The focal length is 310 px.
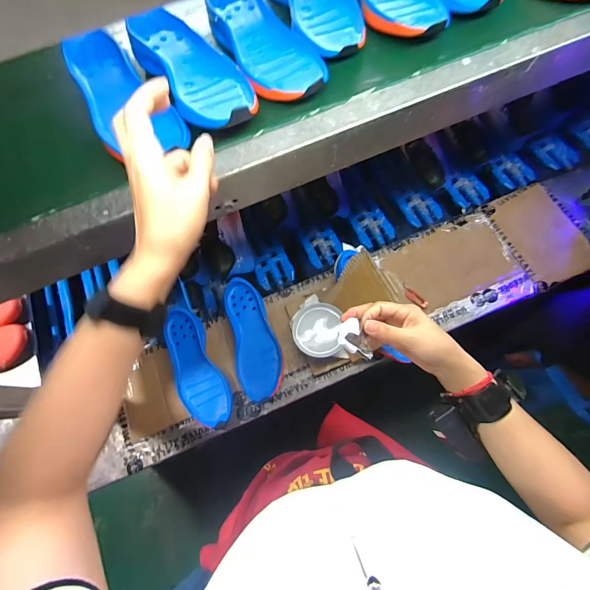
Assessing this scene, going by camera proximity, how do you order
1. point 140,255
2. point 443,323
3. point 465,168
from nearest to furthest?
point 140,255
point 443,323
point 465,168

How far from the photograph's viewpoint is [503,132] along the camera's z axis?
2.806ft

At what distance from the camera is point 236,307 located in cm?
69.9

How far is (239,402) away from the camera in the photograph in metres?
0.67

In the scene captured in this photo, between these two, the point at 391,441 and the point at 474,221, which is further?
the point at 474,221

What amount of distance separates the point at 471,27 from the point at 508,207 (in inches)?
17.24

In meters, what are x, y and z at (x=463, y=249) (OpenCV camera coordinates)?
(0.404, -0.109, 0.751)

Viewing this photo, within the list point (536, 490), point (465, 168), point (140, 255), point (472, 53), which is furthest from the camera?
point (465, 168)

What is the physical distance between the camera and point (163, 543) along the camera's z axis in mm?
1280

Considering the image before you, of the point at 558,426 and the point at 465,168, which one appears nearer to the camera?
the point at 465,168

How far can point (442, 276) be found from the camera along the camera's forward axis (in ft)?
2.40

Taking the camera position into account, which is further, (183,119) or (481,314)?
(481,314)

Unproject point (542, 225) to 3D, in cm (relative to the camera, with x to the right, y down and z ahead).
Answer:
(58.8, -16.5, 74.5)

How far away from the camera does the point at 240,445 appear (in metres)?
1.38

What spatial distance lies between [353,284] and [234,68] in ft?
1.30

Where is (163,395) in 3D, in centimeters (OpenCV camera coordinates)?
(-28.8, 22.1, 68.7)

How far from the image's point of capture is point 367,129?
41.8 centimetres

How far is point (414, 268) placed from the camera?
0.73m

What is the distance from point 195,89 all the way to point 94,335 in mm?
336

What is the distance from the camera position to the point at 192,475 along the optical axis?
4.395 feet

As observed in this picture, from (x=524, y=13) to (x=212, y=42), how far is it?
465 mm

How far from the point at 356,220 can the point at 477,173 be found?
363mm

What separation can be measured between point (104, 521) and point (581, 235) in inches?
72.00
